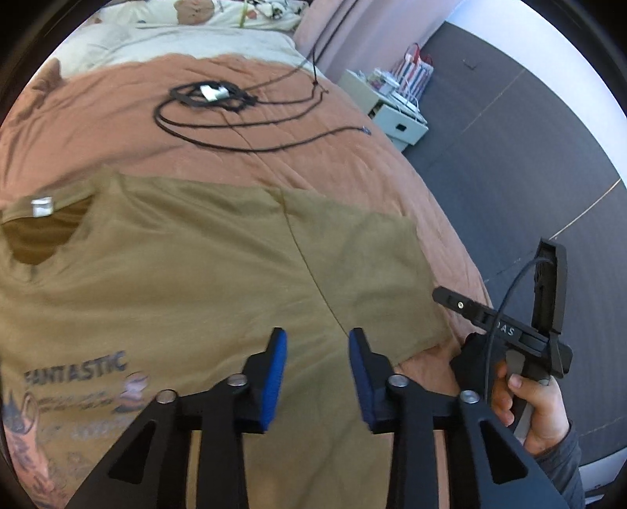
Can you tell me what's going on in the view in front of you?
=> A brown T-shirt is laid out on a bed with an orange-brown cover and a black cable on it, while a hand at the right holds a black gripper device.
What's the distance to the rust-orange quilted blanket located at x=274, y=157 from the camera position? No need to be exact.
=> Roughly 0.26 m
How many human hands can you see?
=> One
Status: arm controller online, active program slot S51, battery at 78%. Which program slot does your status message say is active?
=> S51
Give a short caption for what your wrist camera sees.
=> Olive-brown shirt spread on a bed
